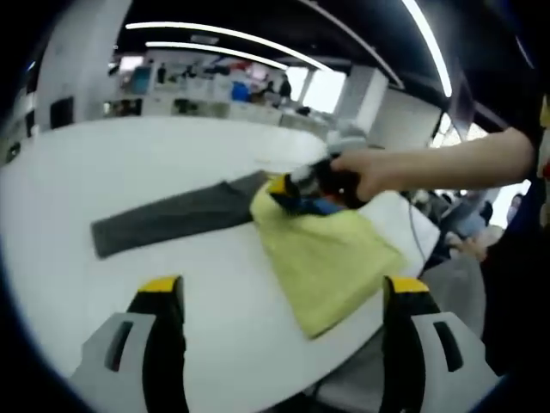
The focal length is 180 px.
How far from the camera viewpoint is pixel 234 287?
0.228 metres

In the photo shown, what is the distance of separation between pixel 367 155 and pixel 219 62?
21.330ft

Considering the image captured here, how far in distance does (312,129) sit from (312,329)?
277.9 cm

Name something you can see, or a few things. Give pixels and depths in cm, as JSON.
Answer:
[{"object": "white table", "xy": [172, 155], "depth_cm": 47.0}]

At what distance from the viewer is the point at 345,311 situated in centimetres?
23.6

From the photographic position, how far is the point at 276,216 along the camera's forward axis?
0.382m

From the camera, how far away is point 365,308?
250mm

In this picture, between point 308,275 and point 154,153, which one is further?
point 154,153

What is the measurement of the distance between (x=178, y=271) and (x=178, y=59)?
6.842 metres

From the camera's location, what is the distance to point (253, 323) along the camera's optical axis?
0.634 ft

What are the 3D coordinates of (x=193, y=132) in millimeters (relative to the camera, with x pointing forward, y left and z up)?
(683, 378, 296)

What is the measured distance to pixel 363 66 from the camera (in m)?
3.303

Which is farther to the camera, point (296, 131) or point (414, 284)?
point (296, 131)

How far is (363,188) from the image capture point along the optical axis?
22.4 cm

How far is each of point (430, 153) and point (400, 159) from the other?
4.3cm

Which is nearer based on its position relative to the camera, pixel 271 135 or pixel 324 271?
pixel 324 271

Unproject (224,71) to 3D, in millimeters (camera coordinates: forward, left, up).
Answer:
(4683, 1865, 4219)

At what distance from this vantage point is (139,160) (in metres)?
0.395
